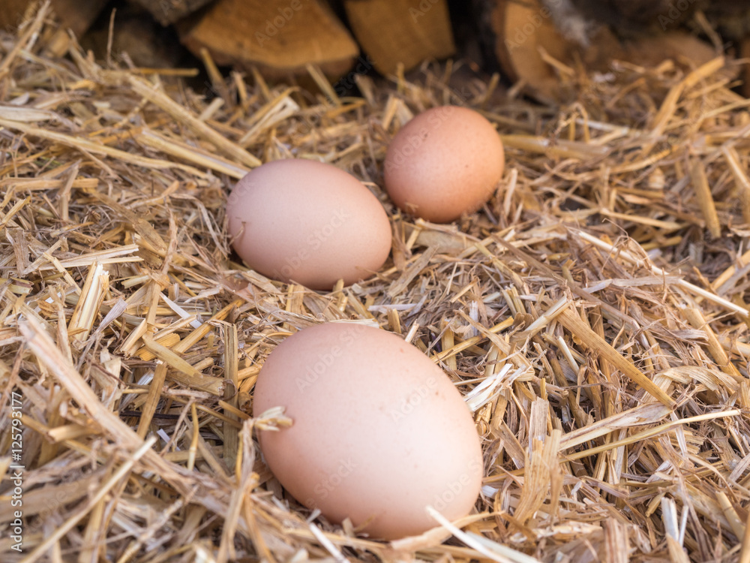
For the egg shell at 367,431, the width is four centimetres.
